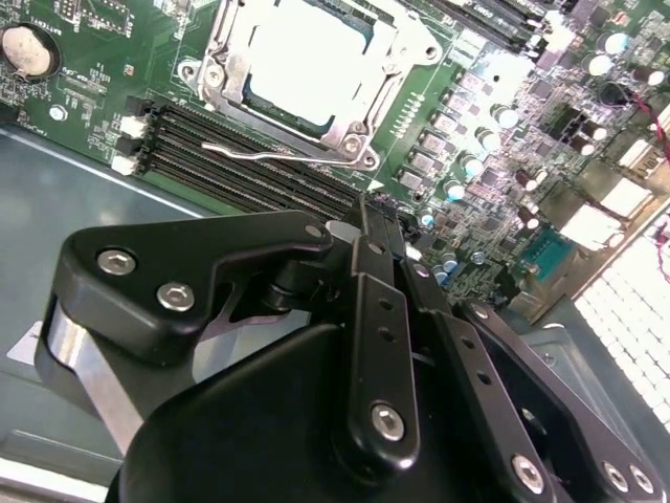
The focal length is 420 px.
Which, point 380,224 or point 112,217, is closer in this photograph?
point 380,224

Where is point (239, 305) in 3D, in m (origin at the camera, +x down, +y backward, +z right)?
(0.014, -0.105, -0.024)

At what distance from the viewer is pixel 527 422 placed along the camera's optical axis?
97 millimetres

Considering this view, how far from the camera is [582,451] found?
0.268 feet

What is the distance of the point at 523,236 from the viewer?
0.226 m

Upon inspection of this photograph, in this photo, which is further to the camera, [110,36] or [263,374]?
[110,36]

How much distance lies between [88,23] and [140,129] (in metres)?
0.049

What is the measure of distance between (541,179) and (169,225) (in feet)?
0.604

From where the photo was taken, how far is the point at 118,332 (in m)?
0.070

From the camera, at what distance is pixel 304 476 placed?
59mm

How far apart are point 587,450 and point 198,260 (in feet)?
0.284

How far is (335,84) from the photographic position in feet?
0.597

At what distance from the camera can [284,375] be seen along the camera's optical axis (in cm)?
7.3

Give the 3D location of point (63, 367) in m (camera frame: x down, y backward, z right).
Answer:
(0.022, -0.077, -0.051)

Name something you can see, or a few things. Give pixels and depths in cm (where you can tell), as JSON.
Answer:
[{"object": "cover", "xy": [232, 52], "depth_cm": 17.8}, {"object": "cpu", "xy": [305, 52], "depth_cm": 17.5}, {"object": "thin wire lever", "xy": [282, 158]}]

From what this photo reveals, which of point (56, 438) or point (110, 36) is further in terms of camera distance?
point (110, 36)

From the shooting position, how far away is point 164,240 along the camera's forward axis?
85 mm

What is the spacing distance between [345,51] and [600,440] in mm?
161
